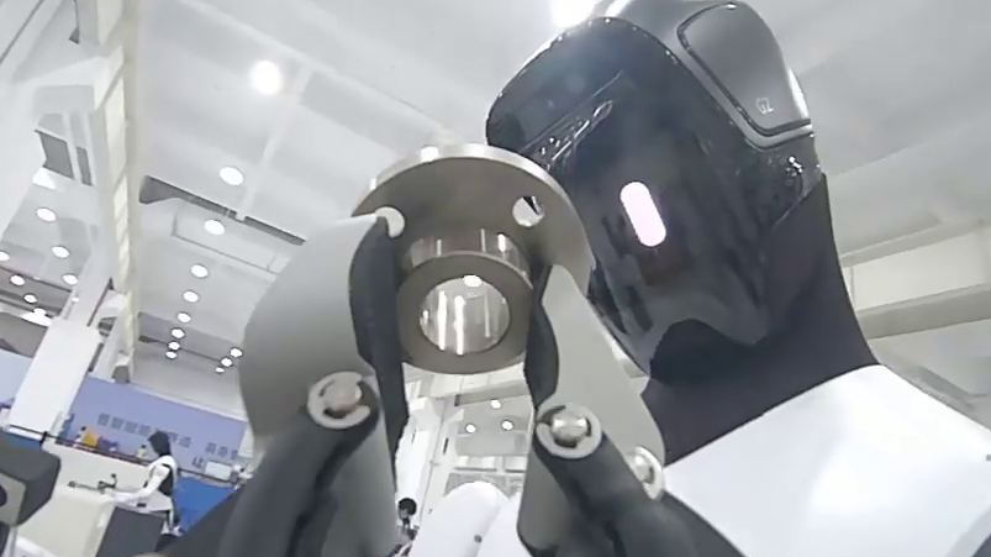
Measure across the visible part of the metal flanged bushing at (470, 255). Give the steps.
True size ≈ 4.4 cm
Opposite edges: (402, 280), (578, 217)
Apparent size = √((578 − 402)² + (280 − 217)²) = 187 px
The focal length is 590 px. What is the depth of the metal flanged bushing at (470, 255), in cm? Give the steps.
Distance from the camera = focal length × true size ÷ apparent size = 590 × 4.4 ÷ 187 = 13.9 cm
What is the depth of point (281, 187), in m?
7.573
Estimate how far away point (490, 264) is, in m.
0.130
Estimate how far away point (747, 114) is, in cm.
30.4
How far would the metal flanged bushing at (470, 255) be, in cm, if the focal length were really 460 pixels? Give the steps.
Distance from the camera = focal length × true size ÷ apparent size = 460 × 4.4 ÷ 187 = 10.8 cm
